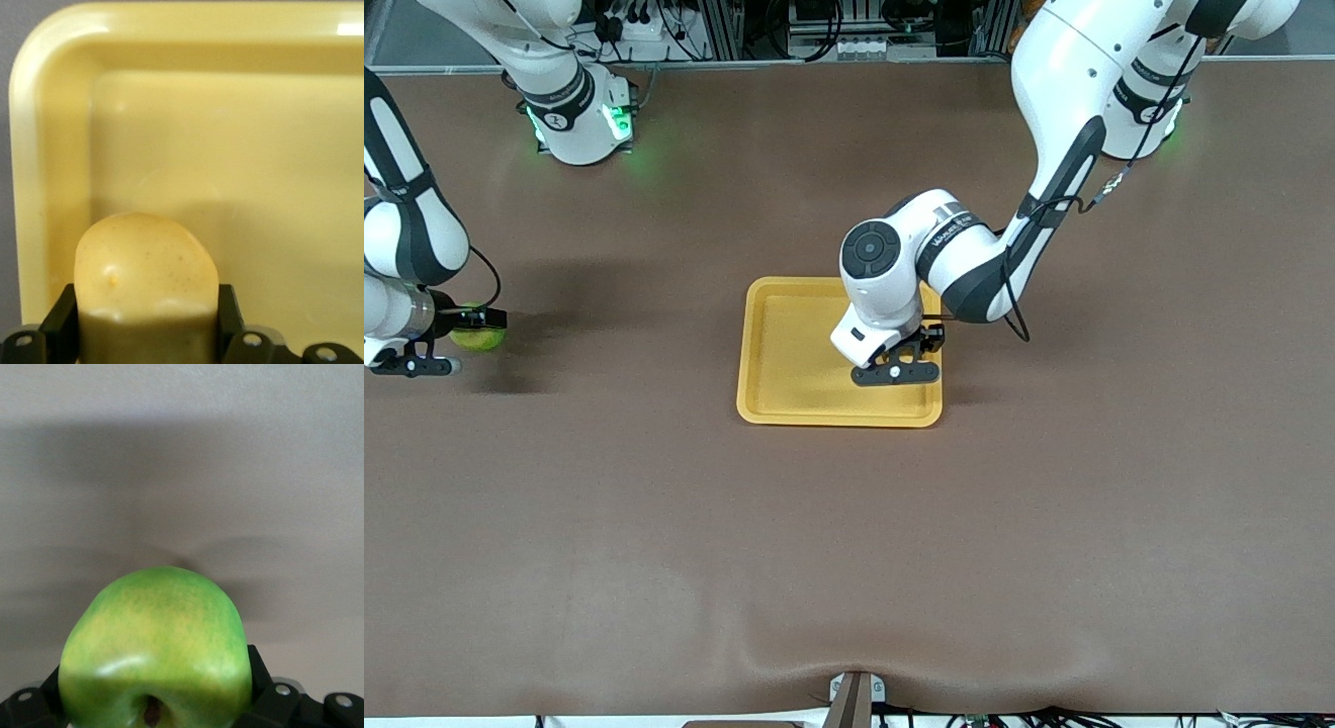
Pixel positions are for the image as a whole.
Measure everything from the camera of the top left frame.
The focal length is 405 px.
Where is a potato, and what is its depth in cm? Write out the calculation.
Location: (145, 302)
Opposite edges: (78, 314), (217, 314)
Apparent span = 217 - 78 = 139 px
Real span ≈ 4.6 cm
Distance = focal length · real span / apparent span = 405 · 4.6 / 139 = 13.4 cm
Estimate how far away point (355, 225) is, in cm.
18.6
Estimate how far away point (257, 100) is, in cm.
18.4
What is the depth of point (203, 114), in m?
0.19
